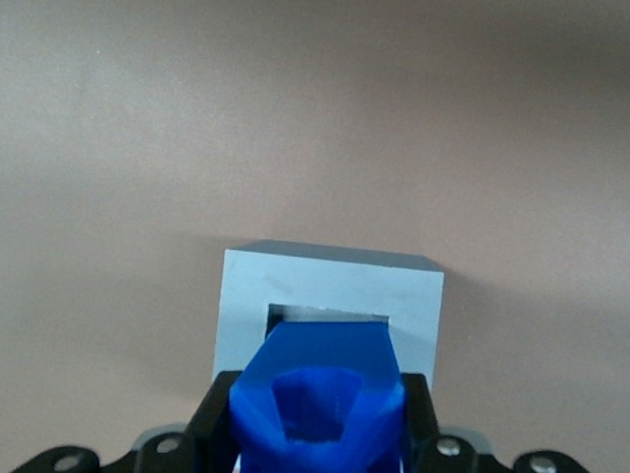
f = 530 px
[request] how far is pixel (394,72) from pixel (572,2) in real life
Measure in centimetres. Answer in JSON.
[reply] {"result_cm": 10.7}
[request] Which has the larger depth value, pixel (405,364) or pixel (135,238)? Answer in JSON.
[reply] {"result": "pixel (135,238)"}
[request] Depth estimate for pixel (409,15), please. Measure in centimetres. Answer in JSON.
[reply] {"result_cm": 28.3}
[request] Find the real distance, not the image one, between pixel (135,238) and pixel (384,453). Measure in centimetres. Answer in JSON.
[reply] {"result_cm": 21.8}
